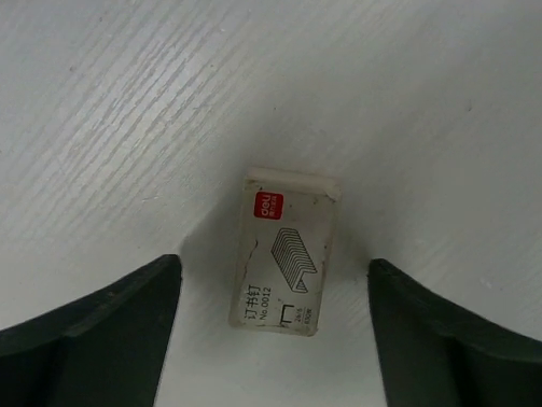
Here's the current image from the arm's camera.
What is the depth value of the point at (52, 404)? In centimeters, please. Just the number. 7.1
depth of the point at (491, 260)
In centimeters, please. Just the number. 14.5
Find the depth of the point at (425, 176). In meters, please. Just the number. 0.138
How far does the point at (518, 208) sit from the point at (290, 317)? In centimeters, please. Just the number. 8.6
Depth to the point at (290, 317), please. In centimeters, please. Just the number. 14.1
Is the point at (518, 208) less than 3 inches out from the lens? no
